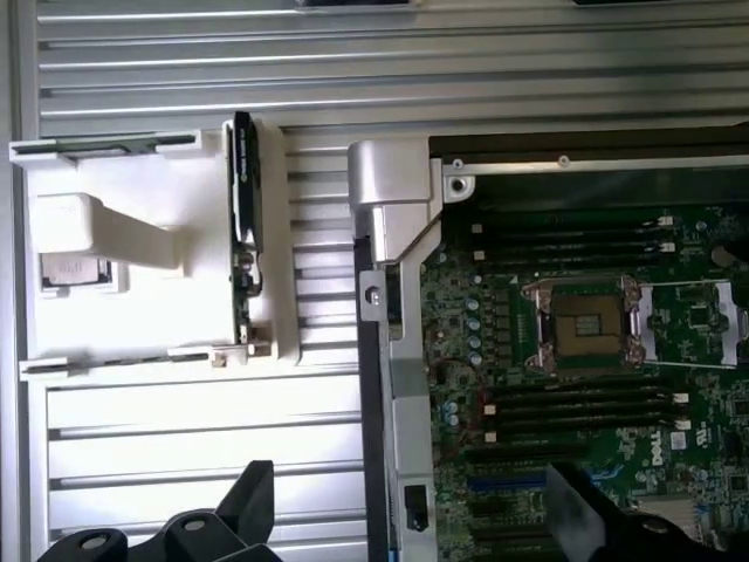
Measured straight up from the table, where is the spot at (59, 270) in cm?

2.1 cm

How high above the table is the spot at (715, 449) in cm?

1.6 cm

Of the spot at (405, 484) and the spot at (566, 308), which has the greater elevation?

The spot at (405, 484)

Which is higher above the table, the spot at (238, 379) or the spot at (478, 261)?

The spot at (478, 261)

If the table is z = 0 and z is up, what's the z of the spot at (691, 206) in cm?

1.8 cm

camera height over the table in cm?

37.8 cm

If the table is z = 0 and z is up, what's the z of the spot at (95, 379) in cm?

0.0 cm

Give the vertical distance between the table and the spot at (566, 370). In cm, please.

1.8 cm

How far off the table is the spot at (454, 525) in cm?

1.5 cm

